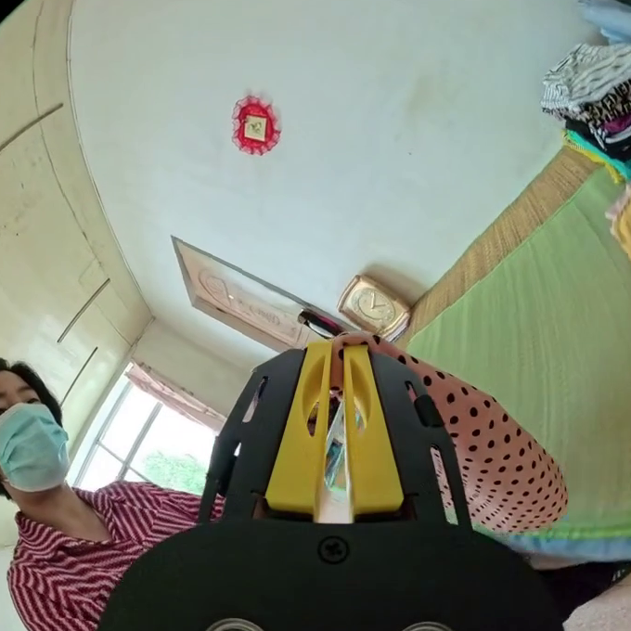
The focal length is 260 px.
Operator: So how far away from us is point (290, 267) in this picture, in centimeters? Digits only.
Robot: 166.6
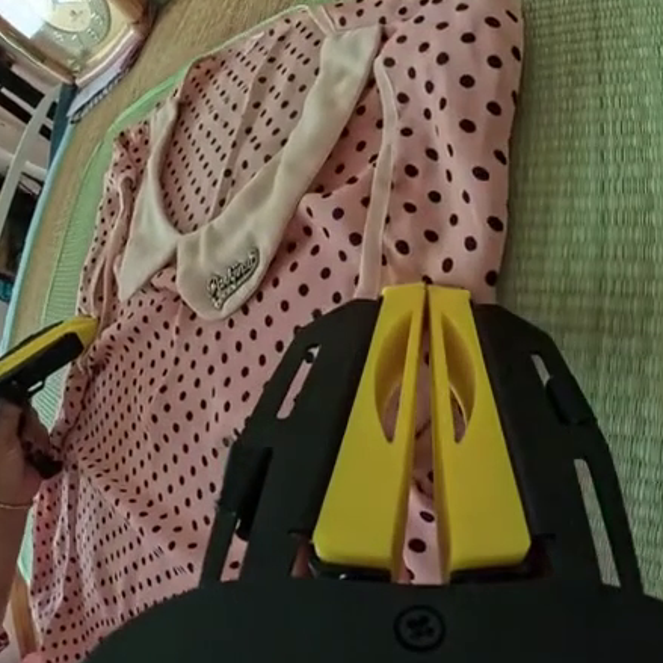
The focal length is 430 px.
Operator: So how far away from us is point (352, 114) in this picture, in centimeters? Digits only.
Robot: 24.8
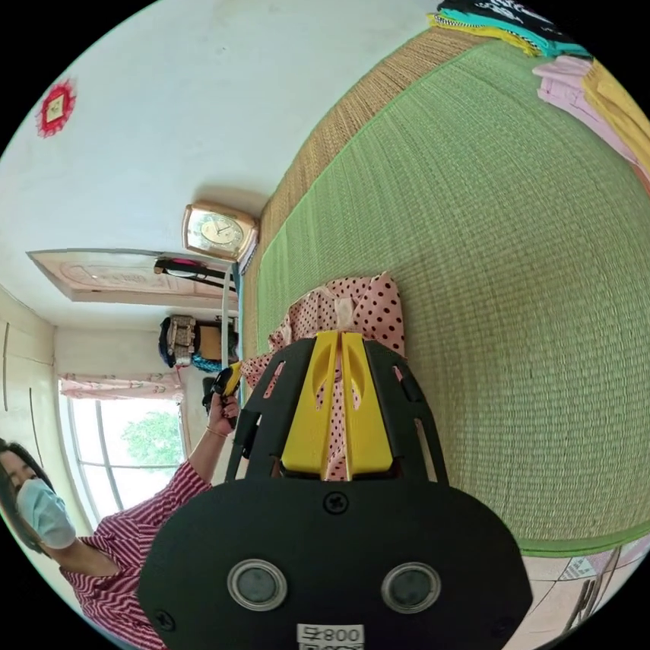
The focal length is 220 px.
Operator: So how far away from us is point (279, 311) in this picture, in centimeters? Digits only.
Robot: 69.2
